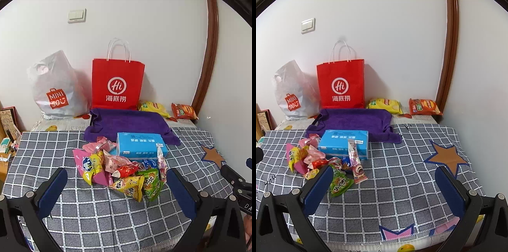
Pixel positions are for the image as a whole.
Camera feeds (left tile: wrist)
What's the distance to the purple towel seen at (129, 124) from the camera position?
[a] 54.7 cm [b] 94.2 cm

a

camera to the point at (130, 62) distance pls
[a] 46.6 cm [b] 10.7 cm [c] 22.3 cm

a

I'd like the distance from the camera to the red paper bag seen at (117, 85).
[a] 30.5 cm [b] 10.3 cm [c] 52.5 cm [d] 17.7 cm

c

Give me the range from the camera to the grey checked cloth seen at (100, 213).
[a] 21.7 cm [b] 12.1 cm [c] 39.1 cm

a

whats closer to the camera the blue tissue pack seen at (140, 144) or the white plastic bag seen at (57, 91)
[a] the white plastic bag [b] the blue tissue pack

b

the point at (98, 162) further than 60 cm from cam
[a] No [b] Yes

a

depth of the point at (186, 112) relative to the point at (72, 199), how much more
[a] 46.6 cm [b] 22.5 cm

a

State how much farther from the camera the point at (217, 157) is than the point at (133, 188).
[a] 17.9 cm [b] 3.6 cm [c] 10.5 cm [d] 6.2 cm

a

